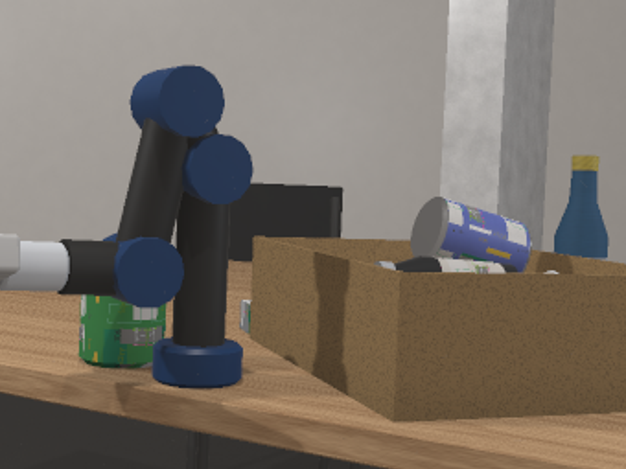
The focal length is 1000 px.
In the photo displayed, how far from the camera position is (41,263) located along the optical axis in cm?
82.6

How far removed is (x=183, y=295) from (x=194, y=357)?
0.058 metres

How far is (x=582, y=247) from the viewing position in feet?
3.728

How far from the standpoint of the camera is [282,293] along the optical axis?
1.064 metres

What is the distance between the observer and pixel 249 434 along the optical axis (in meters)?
0.831

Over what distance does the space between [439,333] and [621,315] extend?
17.5 cm

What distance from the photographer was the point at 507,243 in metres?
1.053

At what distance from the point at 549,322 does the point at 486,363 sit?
6.7 centimetres

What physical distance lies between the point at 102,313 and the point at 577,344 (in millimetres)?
437

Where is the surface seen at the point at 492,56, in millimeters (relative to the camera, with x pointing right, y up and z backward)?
(402, 401, -2241)

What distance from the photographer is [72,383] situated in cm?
91.9

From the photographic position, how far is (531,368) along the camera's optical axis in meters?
0.841

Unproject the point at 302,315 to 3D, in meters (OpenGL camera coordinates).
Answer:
(-0.010, -0.081, -1.003)

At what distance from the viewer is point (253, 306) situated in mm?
1163

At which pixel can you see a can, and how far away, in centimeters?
(470, 234), 103.8 centimeters
